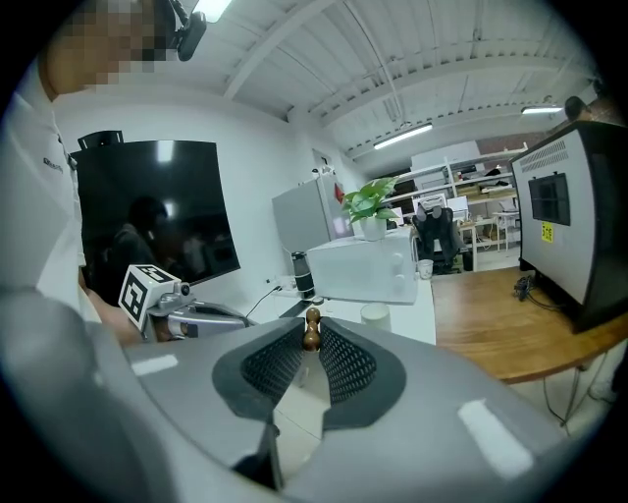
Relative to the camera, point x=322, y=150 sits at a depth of 1.938 metres.
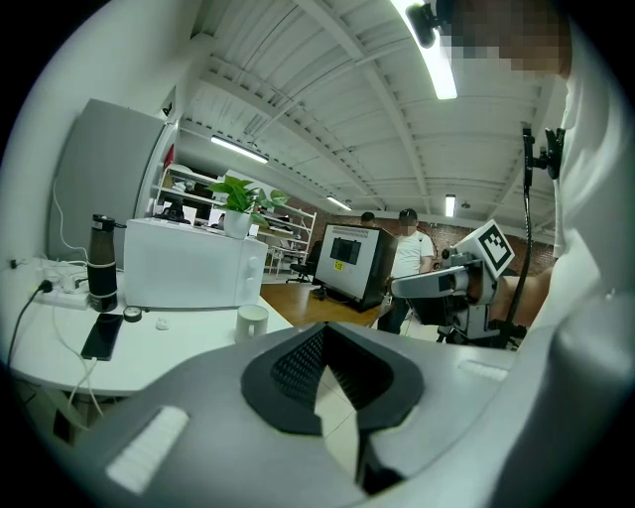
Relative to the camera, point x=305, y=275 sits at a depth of 3.469 metres.
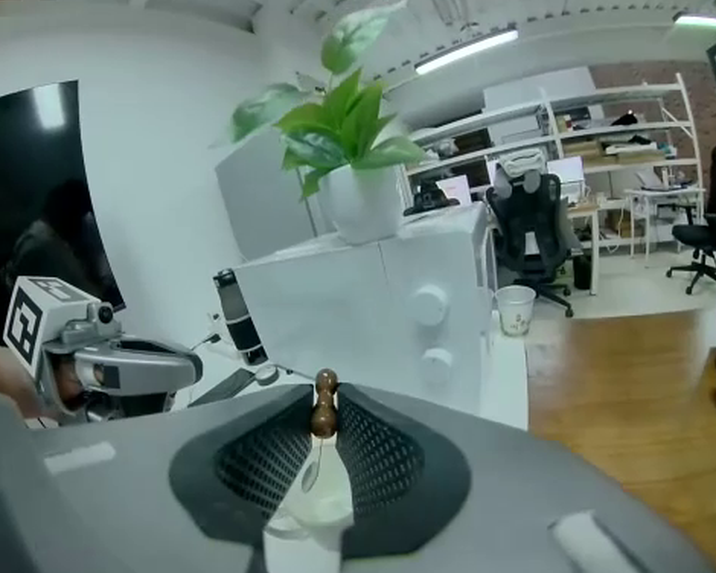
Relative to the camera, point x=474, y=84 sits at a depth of 2.668 metres.
